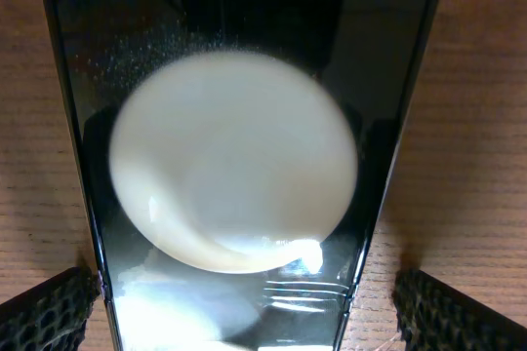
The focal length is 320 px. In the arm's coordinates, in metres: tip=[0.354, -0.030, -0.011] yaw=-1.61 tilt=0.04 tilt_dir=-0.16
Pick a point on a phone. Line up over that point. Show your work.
Phone: at (182, 306)
Going straight down, the gripper lands at: (244, 287)
Gap right in the image ≈ -0.018 m
Gap up in the image ≈ -0.002 m
Image right, in the arm's axes = (cos(yaw), sin(yaw)) = (cos(-1.61), sin(-1.61)) = (-0.039, -0.999)
Image up, in the arm's axes = (-sin(yaw), cos(yaw)) = (0.999, -0.039)
Move = gap right × image right + gap up × image up = -0.018 × (-0.039, -0.999) + (-0.002) × (0.999, -0.039) = (-0.001, 0.018) m
New position = tip + move = (0.354, -0.030) + (-0.001, 0.018) = (0.353, -0.012) m
Length of the move = √((-0.001)² + 0.018²) = 0.018 m
Lined up before moving (within 0.02 m)? 0.018 < 0.02, so yes
